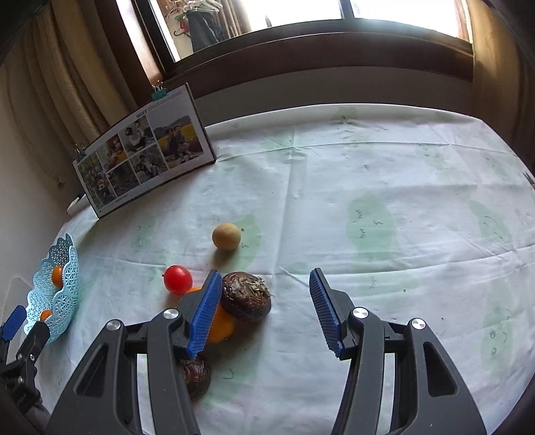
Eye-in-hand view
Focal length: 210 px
Q1. distance the red fruit at pixel (178, 278) and the tan fruit at pixel (226, 236)
A: 3.5 inches B: 2.3 inches
A1. B

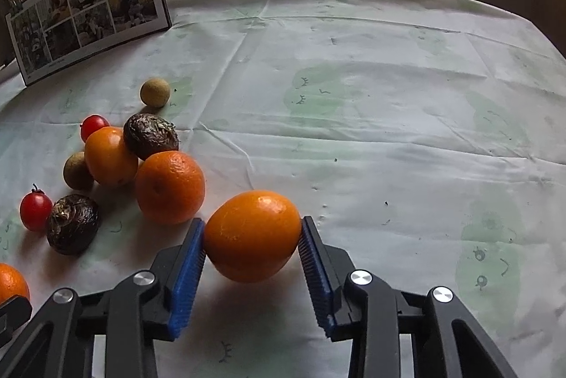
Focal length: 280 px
Q2. distance the white tablecloth at pixel (392, 126) and the orange at pixel (253, 235)
A: 2.9 inches B: 5.0 inches C: 1.7 inches D: 8.4 inches
A2. B

